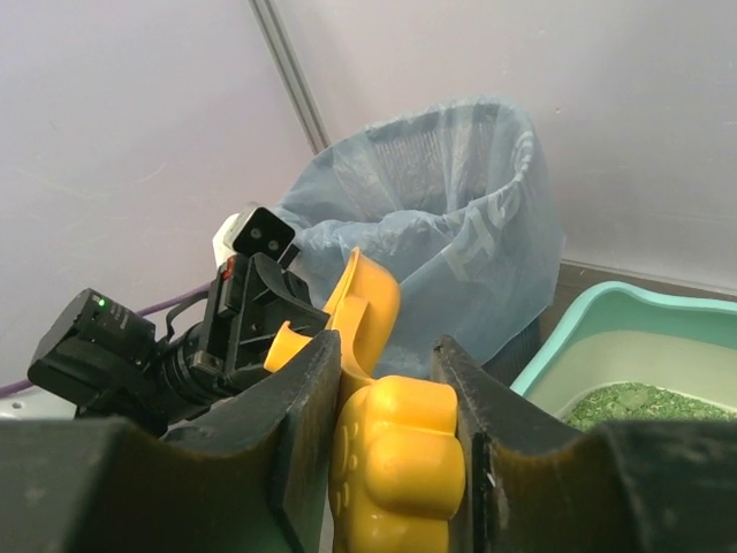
Question: Which is closer: the spot at pixel (244, 226), the spot at pixel (382, 492)?
Answer: The spot at pixel (382, 492)

Question: Is the spot at pixel (15, 37) farther from the camera than the spot at pixel (412, 278)? (yes/no)
Answer: Yes

Question: Depth reading at the spot at pixel (597, 364)? I need it in centimetres.
Answer: Approx. 52.7 cm

Question: Find the distance between the spot at pixel (445, 438) and the camera. I need it in centimetres.
Answer: Approx. 8.9 cm

Question: Check whether the distance from the camera to the spot at pixel (591, 146) exceeds 50 cm. (yes/no)
Answer: Yes

Question: what's the real distance the spot at pixel (412, 278) to the spot at pixel (445, 438)
I need it in centimetres.
Answer: Approx. 31.2 cm

